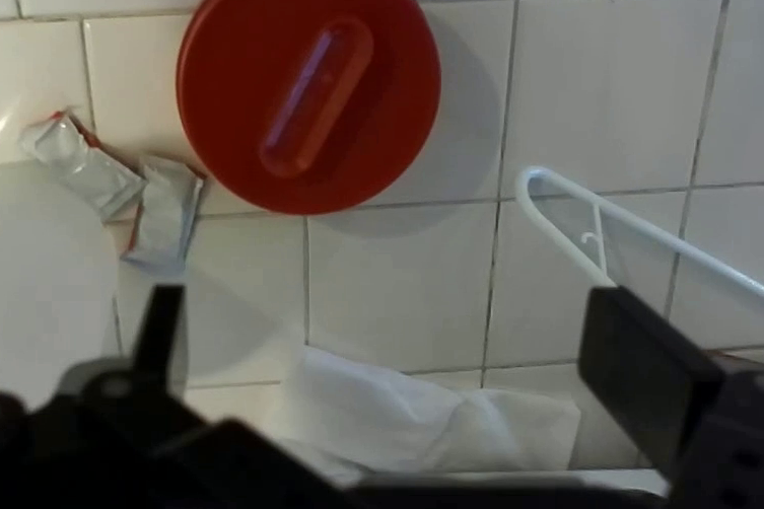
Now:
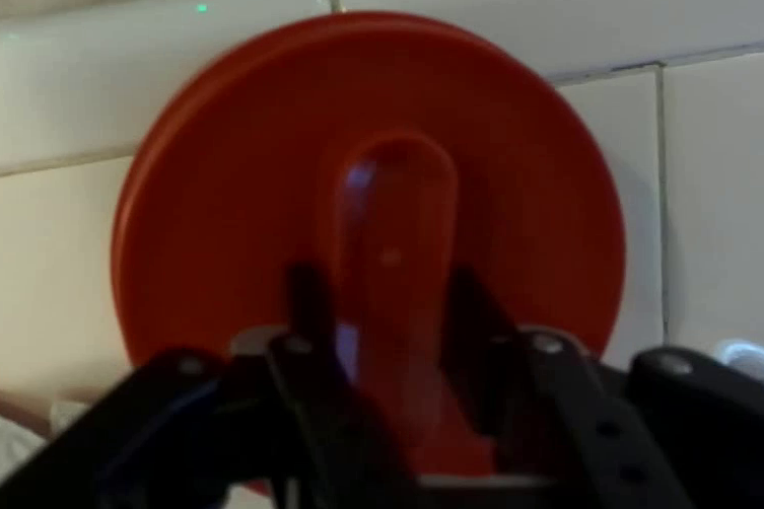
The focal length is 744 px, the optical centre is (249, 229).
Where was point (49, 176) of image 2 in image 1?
[154, 20]
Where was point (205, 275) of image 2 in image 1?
[244, 77]
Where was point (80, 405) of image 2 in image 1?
[156, 158]
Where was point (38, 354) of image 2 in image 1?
[134, 126]
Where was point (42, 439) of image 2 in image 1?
[135, 175]
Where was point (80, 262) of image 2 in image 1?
[165, 73]
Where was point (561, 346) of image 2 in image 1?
on the gripper
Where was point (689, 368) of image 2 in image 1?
on the gripper
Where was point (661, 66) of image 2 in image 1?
out of view
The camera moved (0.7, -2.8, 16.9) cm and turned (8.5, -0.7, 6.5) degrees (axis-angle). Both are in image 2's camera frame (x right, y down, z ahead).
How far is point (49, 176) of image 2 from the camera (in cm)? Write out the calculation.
Same point in image 1: (154, 20)
Lens distortion: small
Corrected for the turn = (154, 20) rotated by (-8.5, 0.7, -6.5) degrees = (150, 146)
Shift in x = 150 - 49 = 101 px
Pixels from centre = 150 - 249 = -99 px
Depth = (focal length * move right - pixels from centre * move ahead) / shift = (744 * 0.7 - (-99) * 16.9) / 101 = (520.8 - (-1673.1)) / 101 = 2193.9 / 101 = 21.7 cm
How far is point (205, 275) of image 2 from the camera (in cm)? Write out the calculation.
Same point in image 1: (244, 77)
Lens distortion: small
Corrected for the turn = (244, 77) rotated by (-8.5, 0.7, -6.5) degrees = (242, 190)
Shift in y = 190 - 275 = -85 px
Pixels from centre = 190 - 229 = -39 px
Depth = (focal length * move down - pixels from centre * move ahead) / shift = (744 * (-2.8) - (-39) * 16.9) / (-85) = (-2083.2 - (-659.1)) / (-85) = -1424.1 / (-85) = 16.8 cm
